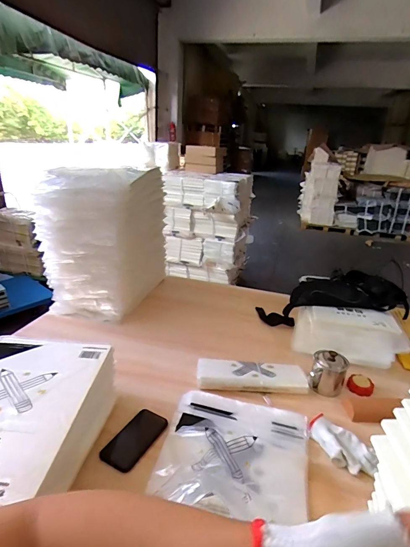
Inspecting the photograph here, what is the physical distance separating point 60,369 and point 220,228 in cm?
200.0

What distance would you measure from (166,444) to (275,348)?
1.609ft

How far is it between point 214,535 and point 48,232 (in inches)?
36.86

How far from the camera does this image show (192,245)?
2663 millimetres

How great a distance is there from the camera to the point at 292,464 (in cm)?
66.1

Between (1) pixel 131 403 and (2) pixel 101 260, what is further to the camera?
(2) pixel 101 260

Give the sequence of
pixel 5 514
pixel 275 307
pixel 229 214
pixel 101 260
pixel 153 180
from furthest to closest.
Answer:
1. pixel 229 214
2. pixel 275 307
3. pixel 153 180
4. pixel 101 260
5. pixel 5 514

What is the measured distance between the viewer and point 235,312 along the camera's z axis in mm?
1259

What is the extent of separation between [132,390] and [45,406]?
0.973 feet

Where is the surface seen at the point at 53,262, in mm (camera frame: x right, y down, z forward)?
(-478, -34, 1054)

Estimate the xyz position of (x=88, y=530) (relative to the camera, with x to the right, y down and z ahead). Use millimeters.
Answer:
(-93, 206, 267)

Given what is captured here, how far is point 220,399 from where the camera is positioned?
0.816 metres

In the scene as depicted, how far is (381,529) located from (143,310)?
42.35 inches

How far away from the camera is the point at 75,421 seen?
1.852ft

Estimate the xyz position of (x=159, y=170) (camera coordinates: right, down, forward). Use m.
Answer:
(-0.170, -0.388, 1.251)

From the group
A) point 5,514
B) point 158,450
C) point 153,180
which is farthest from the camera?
point 153,180

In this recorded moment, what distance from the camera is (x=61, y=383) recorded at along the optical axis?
647mm

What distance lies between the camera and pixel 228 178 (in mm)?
2492

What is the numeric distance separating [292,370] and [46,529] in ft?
2.388

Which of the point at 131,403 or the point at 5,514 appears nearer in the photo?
the point at 5,514

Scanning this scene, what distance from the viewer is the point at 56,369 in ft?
2.244

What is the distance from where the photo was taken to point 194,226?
2629 millimetres

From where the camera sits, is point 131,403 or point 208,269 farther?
point 208,269
